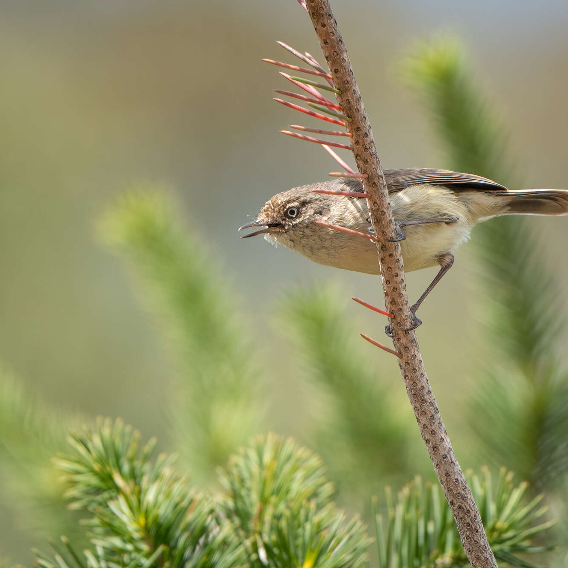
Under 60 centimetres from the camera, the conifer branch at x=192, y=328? yes
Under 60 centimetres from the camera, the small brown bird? yes
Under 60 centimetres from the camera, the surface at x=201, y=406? yes
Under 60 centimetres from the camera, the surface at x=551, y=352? yes
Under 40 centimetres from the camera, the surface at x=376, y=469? yes
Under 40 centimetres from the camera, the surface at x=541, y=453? yes
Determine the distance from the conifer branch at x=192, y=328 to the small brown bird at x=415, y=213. 8.5 centimetres
